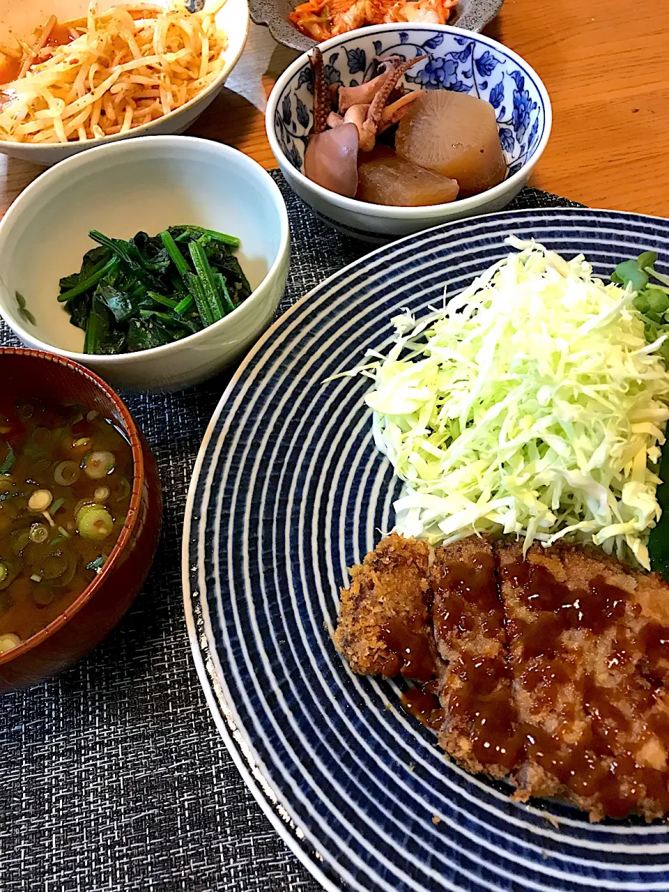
Query: For my lab report, what is the width of the simmered daikon radish at (453, 139)?
A) 3 centimetres B) 5 centimetres
Result: B) 5 centimetres
Query: For my lab report, what is the width of the blue and white floral bowl at (436, 72)?
A) 13 centimetres B) 6 centimetres
Result: A) 13 centimetres
Query: Out of the breaded pork cutlet at (473, 659) and the simmered daikon radish at (453, 139), which one is the farther away?
A) the simmered daikon radish B) the breaded pork cutlet
Result: A) the simmered daikon radish
Query: The blue and white floral bowl at (436, 72) — depth?
A) 80 centimetres B) 22 centimetres C) 12 centimetres D) 42 centimetres
Result: D) 42 centimetres
